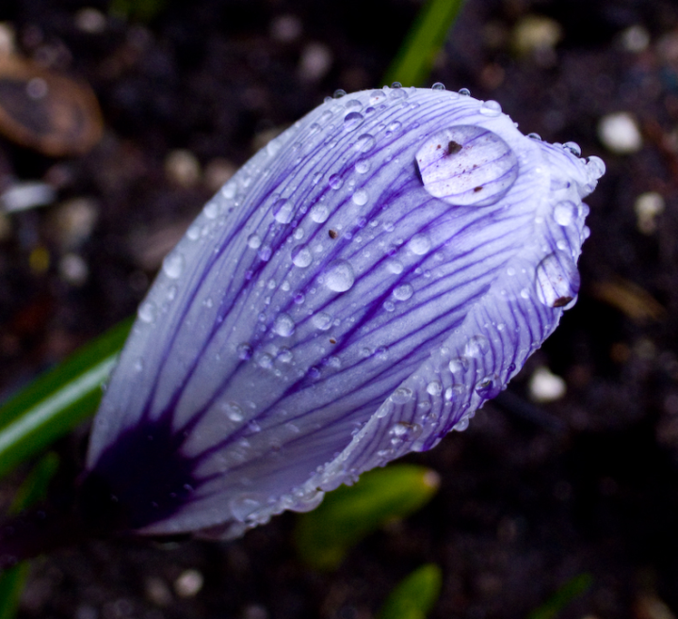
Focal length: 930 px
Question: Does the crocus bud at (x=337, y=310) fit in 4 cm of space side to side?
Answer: yes

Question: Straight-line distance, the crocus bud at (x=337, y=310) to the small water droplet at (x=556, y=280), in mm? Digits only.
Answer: 14

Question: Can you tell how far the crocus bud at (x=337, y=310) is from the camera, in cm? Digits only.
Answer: 6.1

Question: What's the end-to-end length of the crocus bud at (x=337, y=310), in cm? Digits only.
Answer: 4.0

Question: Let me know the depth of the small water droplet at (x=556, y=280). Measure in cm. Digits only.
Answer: 5.8

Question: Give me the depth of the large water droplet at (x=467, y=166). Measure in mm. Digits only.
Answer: 59

